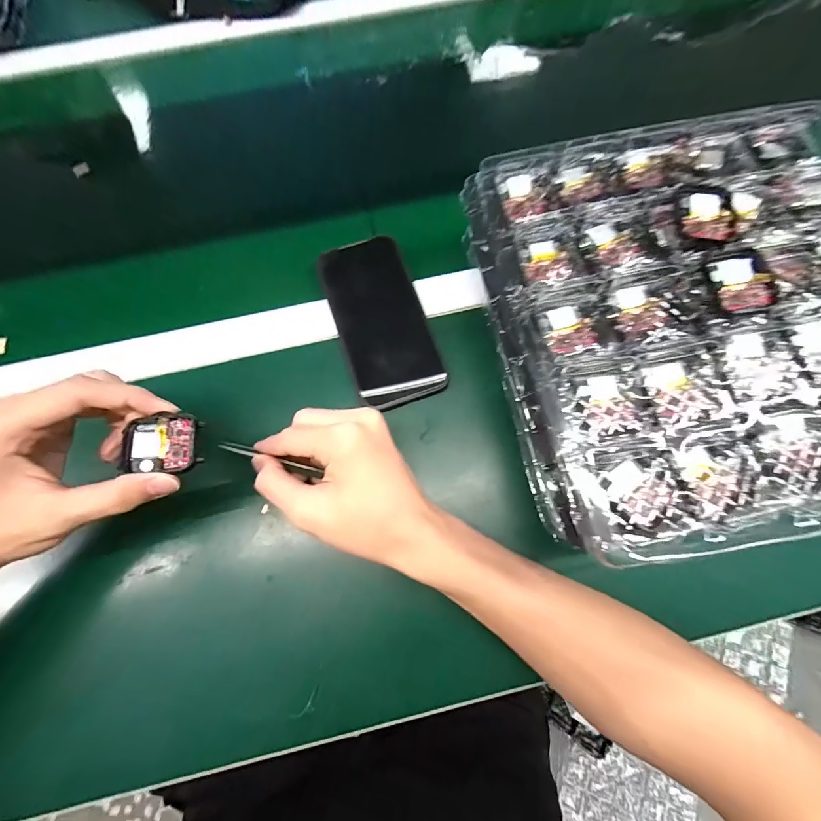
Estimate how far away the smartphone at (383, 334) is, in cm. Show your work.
Opposite edges: (353, 243), (409, 402)
Actual size parallel to the image plane: about 14.9 cm
Apparent size = sqrt((409 - 353)^2 + (402 - 243)^2) = 169 px
Focal length: about 380 px
Distance = focal length * actual size / apparent size = 380 * 14.9 / 169 = 33.5 cm
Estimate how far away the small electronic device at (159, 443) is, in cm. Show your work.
Opposite edges: (121, 443), (196, 443)
Actual size parallel to the image plane: about 4.6 cm
Apparent size = 196 - 121 = 75 px
Distance = focal length * actual size / apparent size = 380 * 4.6 / 75 = 23.3 cm
